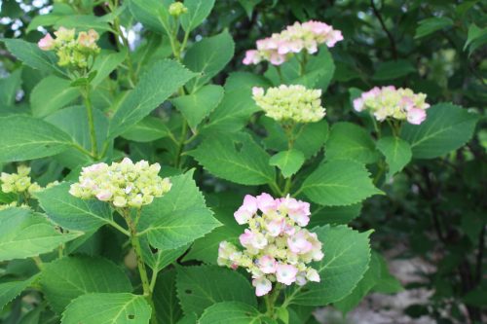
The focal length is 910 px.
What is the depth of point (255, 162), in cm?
125.8
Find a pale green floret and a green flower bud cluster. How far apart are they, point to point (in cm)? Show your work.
Pale green floret: at (290, 103), depth ≈ 123.0 cm
Green flower bud cluster: at (122, 183), depth ≈ 101.1 cm
Offset in the image plane ≈ 22.4 cm
Depth offset = 123.0 - 101.1 = 21.9 cm
Straight-line distance = √(offset in the image plane² + depth offset²) = √(22.4² + 21.9²) = 31.3 cm
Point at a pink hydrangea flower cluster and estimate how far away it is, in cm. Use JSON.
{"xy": [274, 242], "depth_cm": 105.2}
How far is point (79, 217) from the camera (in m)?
1.038
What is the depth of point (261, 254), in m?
1.052
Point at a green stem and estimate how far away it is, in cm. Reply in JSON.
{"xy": [91, 122], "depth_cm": 122.8}
